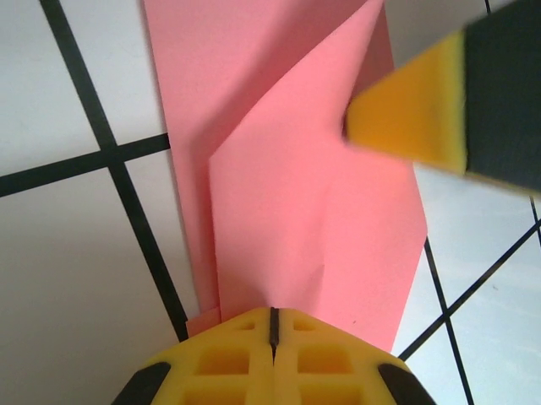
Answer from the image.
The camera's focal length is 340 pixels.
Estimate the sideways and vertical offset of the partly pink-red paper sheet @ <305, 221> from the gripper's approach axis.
Right by 1 cm, then up by 2 cm
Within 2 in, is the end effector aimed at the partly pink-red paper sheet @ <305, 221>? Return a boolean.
True
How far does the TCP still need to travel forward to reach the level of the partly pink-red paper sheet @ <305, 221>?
2 cm
